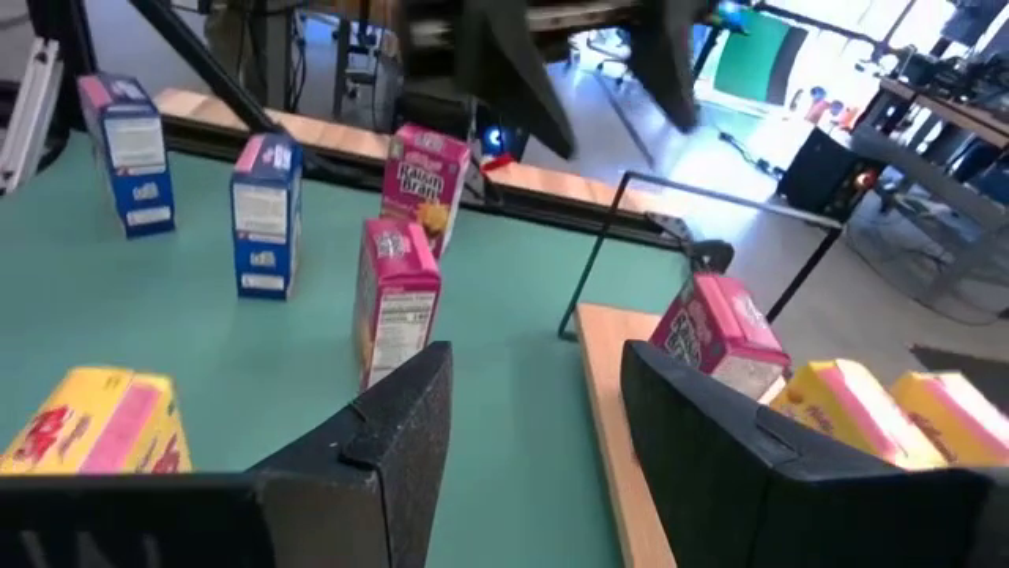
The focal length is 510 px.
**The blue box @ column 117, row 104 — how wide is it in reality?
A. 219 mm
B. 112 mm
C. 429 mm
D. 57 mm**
D.

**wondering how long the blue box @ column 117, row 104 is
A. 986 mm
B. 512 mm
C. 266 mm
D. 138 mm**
D.

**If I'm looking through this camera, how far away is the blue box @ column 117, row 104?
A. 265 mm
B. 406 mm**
B.

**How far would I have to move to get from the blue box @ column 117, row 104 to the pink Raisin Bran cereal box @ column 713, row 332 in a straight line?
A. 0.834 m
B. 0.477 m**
B.

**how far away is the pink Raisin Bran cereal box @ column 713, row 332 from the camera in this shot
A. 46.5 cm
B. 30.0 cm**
B.

